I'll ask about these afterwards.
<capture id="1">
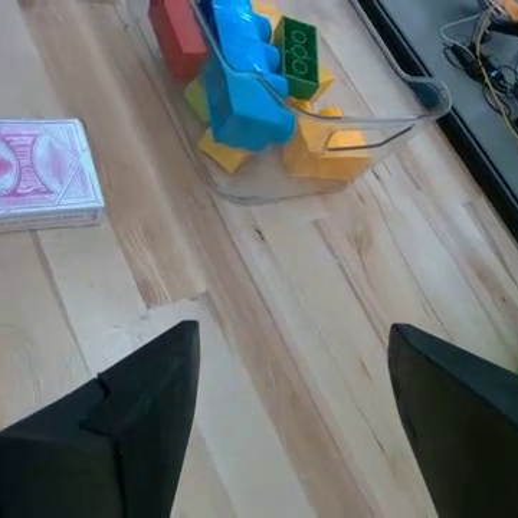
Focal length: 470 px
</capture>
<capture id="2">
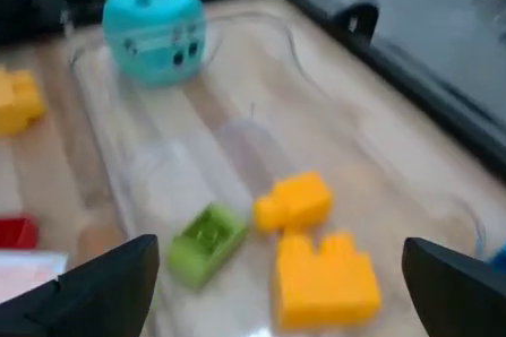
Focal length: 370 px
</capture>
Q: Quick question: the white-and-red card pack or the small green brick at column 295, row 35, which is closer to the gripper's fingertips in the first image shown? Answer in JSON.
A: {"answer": "white-and-red card pack"}
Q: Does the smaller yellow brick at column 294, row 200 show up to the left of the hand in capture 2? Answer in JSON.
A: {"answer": false}
